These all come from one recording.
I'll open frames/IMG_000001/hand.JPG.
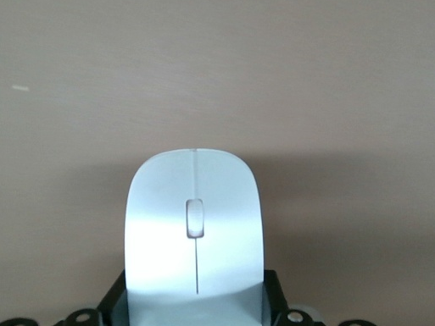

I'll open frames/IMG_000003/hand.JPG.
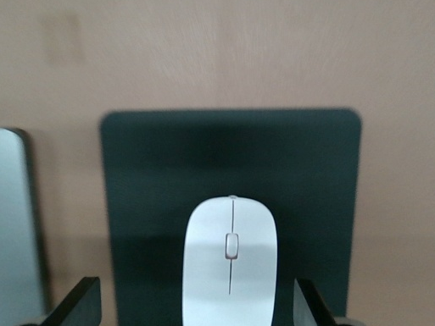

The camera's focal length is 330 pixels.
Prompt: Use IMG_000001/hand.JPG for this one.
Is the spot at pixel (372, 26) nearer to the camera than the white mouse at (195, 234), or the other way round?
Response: The white mouse at (195, 234) is the nearer one.

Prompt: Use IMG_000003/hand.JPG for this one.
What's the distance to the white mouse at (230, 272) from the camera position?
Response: Maybe 21.4 centimetres.

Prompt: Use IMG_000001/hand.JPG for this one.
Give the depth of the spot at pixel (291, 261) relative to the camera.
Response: Maybe 22.6 centimetres.

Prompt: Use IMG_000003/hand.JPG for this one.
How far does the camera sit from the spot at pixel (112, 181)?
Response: I'd estimate 20.9 centimetres.

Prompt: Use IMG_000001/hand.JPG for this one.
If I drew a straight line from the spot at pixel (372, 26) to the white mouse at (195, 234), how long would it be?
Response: Around 17.8 centimetres.

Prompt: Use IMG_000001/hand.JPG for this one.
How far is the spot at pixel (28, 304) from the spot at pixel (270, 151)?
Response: 19.2 centimetres or so.

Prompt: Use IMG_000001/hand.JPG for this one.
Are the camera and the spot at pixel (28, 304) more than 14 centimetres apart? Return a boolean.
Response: True

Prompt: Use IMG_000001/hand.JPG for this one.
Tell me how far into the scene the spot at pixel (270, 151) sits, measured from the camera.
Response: 21.6 centimetres.

